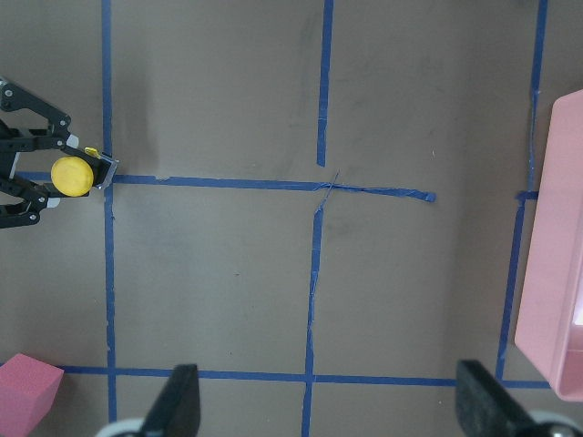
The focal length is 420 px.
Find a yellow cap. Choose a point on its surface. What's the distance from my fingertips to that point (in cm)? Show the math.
Where the fingertips would meet: pixel (324, 372), depth ≈ 16.0 cm
Yellow cap: pixel (71, 173), depth ≈ 37.3 cm
Ahead = object depth - fingertip depth = 37.3 - 16.0 = 21.3 cm
Right of the fingertips ≈ -20.7 cm
Down from the fingertips ≈ -9.9 cm
Distance = √(ahead² + right² + down²) = √(21.3² + (-20.7)² + (-9.9)²) = 31.3 cm
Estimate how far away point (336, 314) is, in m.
0.508
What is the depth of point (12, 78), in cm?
46.5
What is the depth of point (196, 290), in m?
0.502
